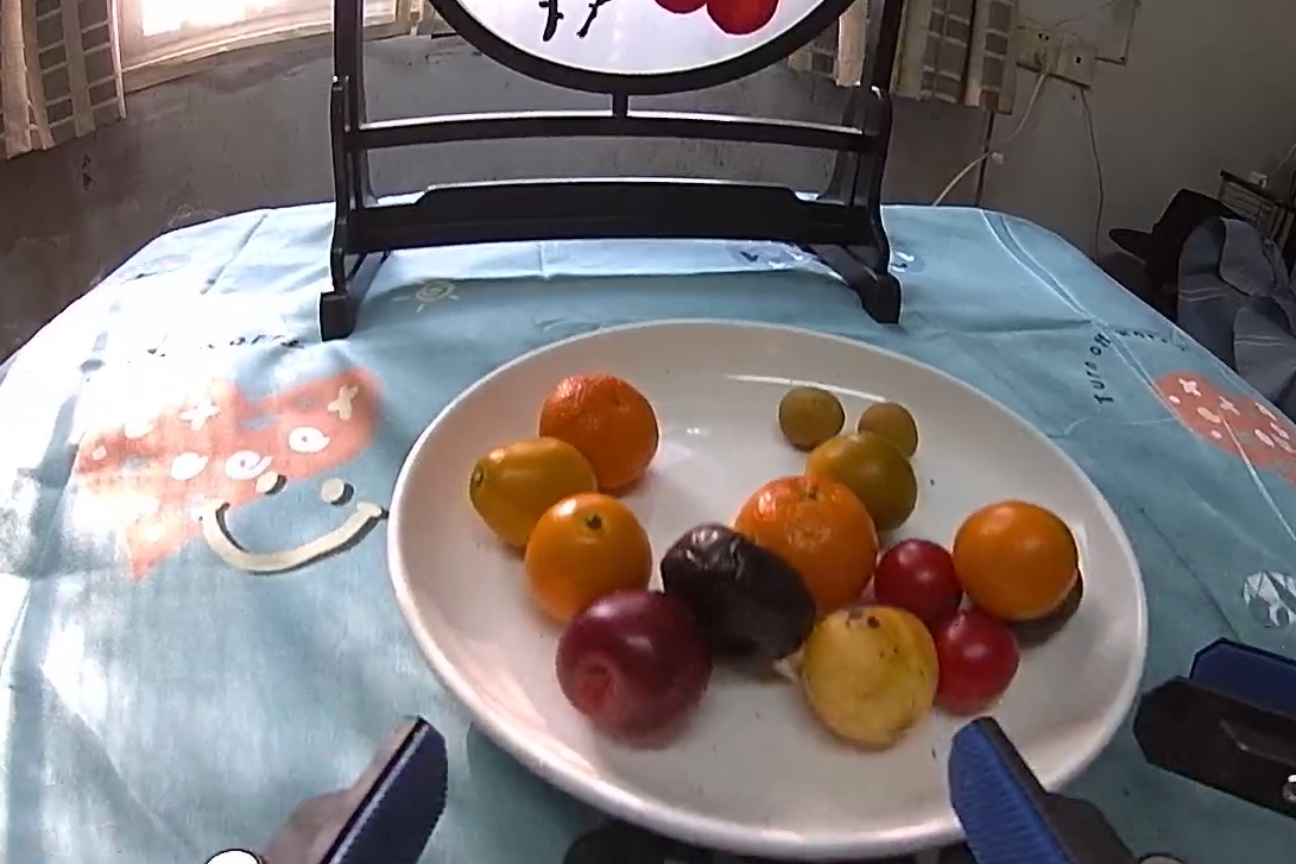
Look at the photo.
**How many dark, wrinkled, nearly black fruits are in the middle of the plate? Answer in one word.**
One

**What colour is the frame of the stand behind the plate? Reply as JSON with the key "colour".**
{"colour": "black"}

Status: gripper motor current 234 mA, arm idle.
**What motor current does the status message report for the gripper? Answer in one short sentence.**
The gripper motor current is 234 mA.

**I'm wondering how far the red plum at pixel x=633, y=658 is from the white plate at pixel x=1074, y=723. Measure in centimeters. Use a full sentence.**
distance from the white plate at pixel x=1074, y=723 to the red plum at pixel x=633, y=658 is roughly 12.7 centimeters

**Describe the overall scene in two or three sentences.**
A large white plate holding assorted fruit sits on a light blue patterned tablecloth. Behind it stands a black frame with a round painted panel, and curtains and a bright window are visible in the background. Blue-padded gripper fingers show at the bottom of the view.

